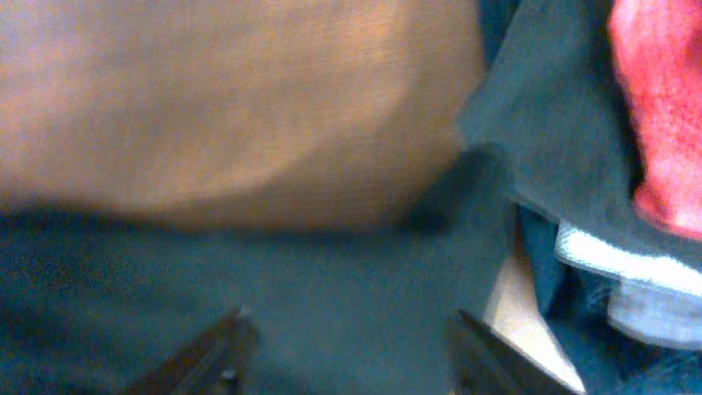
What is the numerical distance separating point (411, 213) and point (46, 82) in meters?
0.317

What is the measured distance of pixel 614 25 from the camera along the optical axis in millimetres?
96

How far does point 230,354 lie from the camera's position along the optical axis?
3.04 inches

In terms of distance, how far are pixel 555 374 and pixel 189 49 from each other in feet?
1.015

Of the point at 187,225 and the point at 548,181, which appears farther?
the point at 187,225

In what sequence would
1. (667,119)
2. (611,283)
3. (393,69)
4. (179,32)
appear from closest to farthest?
1. (667,119)
2. (611,283)
3. (393,69)
4. (179,32)

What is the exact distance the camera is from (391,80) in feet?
0.702

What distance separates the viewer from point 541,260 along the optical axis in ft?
0.546

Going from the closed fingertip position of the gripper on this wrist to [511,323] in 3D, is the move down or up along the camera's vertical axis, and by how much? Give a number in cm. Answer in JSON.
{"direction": "down", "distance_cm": 3.5}

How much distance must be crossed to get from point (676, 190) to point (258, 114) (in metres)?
0.214

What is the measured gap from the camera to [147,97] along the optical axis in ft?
0.867

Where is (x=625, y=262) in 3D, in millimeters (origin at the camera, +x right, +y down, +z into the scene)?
(105, 25, 132)

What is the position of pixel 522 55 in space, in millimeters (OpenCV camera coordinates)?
(58, -47, 117)

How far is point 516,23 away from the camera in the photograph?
0.396 ft

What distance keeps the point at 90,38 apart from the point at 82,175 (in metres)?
0.108

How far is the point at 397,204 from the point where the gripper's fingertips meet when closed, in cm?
12.6

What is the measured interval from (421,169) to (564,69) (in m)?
0.106

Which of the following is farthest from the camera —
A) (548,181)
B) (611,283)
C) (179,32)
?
(179,32)

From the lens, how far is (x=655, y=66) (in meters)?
0.090

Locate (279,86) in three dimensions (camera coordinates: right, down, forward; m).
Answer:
(-0.045, -0.073, 0.234)

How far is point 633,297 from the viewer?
14.2 cm

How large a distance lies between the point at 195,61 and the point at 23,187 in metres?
0.196

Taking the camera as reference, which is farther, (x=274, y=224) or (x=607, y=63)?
(x=274, y=224)

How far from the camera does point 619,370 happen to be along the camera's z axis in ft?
0.469

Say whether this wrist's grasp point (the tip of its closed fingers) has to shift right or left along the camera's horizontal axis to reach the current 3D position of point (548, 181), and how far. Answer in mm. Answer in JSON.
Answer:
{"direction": "right", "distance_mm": 70}

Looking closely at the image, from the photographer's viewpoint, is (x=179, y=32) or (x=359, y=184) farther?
(x=179, y=32)

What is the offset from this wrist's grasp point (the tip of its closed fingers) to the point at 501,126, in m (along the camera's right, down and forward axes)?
(0.055, -0.060, 0.032)
